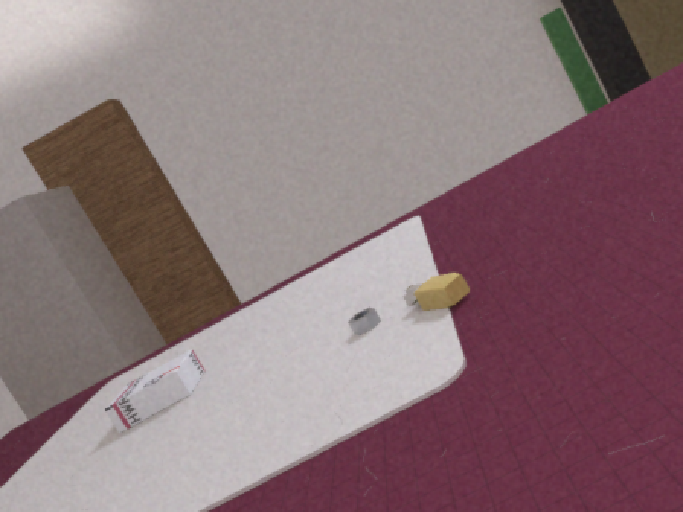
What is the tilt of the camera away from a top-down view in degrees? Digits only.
81
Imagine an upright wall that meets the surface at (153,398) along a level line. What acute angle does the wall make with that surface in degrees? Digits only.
0
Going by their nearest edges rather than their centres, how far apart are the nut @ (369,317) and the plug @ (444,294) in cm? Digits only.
2.2
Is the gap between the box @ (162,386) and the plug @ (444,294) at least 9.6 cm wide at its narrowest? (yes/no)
Yes
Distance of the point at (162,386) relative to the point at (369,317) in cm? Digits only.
17.3
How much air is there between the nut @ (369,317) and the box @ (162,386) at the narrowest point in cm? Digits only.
14.4
